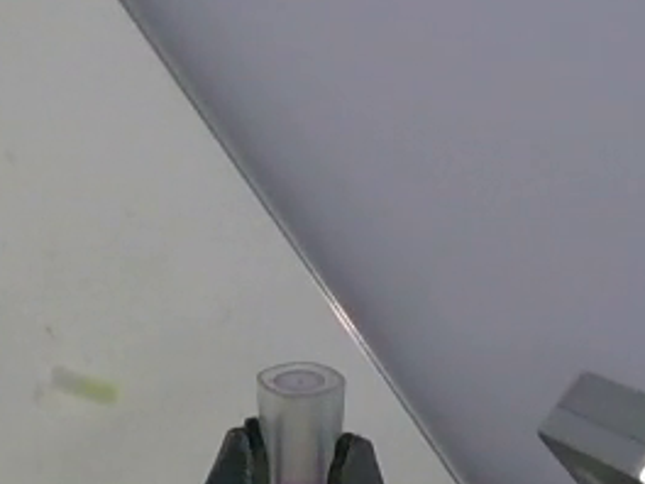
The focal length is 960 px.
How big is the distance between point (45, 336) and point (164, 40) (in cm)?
40.4

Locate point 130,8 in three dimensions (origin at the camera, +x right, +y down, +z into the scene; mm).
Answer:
(-169, -205, 877)

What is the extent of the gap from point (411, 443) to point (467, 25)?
0.33m

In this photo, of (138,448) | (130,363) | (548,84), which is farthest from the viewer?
(548,84)

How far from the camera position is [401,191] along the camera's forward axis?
81.6cm

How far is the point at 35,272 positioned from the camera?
60.4 centimetres

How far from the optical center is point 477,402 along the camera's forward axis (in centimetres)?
81.7

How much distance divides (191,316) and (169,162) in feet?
0.48

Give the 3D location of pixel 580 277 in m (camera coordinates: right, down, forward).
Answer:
(0.203, 0.028, 0.749)

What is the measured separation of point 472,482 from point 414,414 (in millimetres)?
84

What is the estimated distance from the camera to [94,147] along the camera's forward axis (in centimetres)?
71.4

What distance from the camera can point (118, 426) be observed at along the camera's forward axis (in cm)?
57.7

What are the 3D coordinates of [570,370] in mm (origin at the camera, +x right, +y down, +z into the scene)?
(202, 105, 768)

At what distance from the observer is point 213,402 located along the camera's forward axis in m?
0.64

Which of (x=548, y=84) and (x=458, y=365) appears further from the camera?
(x=458, y=365)

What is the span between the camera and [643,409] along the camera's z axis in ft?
0.79

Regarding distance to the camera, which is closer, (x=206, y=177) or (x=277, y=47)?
(x=206, y=177)

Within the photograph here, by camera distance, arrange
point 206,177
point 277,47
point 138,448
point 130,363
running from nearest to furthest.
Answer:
point 138,448
point 130,363
point 206,177
point 277,47

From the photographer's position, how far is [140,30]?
84.5 cm

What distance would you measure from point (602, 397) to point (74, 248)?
458 mm

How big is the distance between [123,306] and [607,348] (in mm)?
376

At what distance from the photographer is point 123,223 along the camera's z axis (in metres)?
0.69

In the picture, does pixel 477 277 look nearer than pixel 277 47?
Yes
